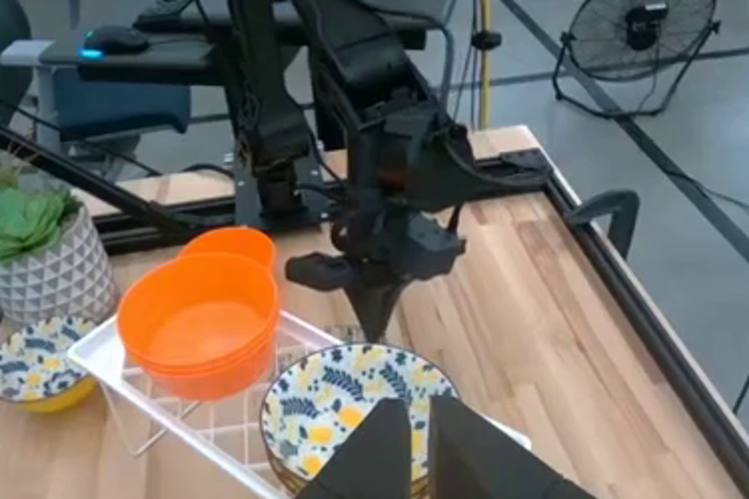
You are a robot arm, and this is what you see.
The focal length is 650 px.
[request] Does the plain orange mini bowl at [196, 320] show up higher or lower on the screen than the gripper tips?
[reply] higher
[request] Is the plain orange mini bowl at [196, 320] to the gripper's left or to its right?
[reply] left
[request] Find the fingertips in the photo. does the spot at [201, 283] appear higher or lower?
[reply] higher
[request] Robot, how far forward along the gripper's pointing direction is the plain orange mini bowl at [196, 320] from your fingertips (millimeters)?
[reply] 393
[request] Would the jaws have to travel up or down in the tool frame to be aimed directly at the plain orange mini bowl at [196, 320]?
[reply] down
